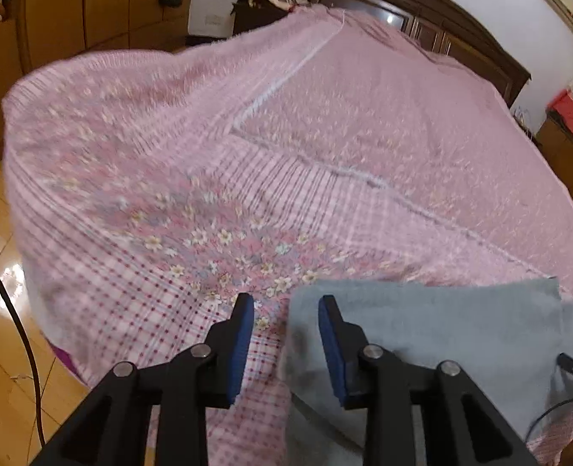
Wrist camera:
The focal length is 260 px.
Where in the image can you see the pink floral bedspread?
210,149
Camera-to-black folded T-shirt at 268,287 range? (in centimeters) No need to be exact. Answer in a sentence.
I don't see any black folded T-shirt in this image.
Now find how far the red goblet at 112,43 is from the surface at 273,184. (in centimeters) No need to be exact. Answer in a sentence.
The camera can't see the red goblet from here.
